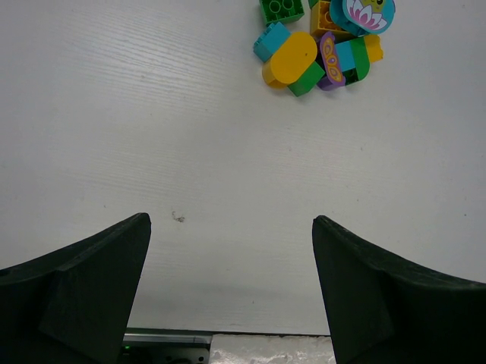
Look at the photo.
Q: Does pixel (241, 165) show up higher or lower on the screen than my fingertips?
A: In the photo, pixel (241, 165) appears higher than the fingertips.
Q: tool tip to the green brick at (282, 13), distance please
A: My estimate: 11.2 inches.
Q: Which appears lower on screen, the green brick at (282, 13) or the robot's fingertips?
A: The robot's fingertips are lower in the 2D image.
